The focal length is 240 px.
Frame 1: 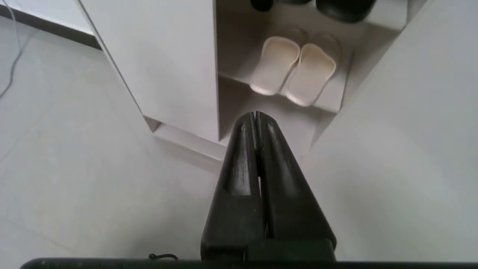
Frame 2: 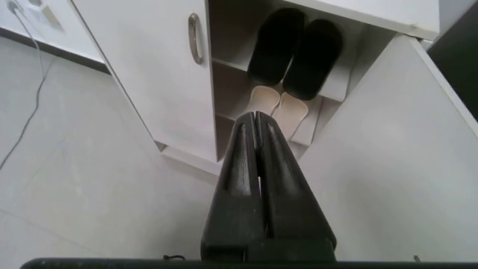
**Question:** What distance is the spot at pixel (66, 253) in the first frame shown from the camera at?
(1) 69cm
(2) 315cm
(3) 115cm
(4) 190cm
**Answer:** 1

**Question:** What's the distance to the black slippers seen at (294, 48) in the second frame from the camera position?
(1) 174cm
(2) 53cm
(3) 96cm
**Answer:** 2

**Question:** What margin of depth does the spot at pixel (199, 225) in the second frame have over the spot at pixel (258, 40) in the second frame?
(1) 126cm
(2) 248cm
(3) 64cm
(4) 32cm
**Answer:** 4

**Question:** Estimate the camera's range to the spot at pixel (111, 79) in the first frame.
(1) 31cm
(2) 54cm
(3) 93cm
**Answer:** 3

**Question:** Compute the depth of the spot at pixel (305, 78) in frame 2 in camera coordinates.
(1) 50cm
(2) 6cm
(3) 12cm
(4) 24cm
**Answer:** 1

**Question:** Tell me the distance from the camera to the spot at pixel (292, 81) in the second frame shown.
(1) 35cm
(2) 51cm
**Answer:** 2

